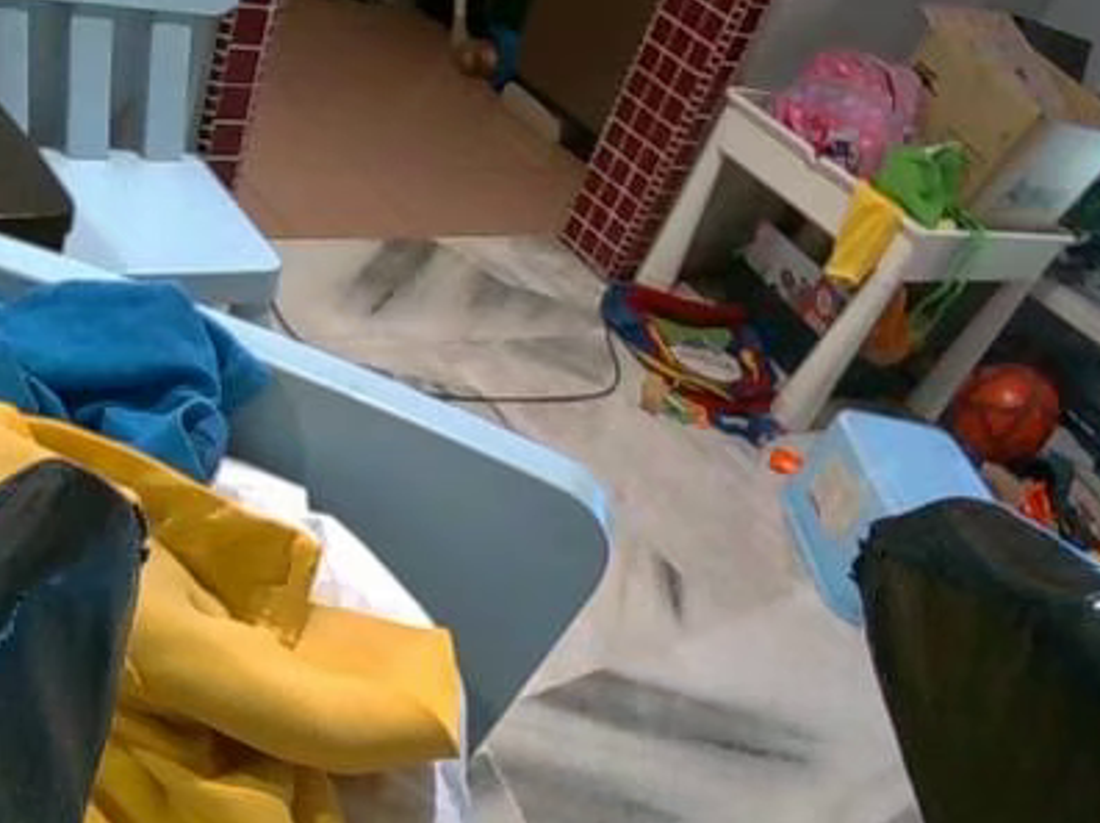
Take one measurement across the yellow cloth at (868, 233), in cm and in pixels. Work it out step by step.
Physical span ≈ 14.5 cm
Opposite edges: (848, 287), (883, 194)
Span in pixels = √((883 − 848)² + (287 − 194)²) = 99 px
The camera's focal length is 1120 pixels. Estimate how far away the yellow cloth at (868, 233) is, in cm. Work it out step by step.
Distance from the camera = focal length × physical span ÷ span in pixels = 1120 × 14.5 ÷ 99 = 164.0 cm
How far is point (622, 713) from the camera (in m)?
1.272
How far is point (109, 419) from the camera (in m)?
0.388
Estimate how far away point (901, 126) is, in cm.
171.6
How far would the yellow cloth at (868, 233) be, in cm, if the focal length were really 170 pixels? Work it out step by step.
Distance from the camera = focal length × physical span ÷ span in pixels = 170 × 14.5 ÷ 99 = 24.9 cm
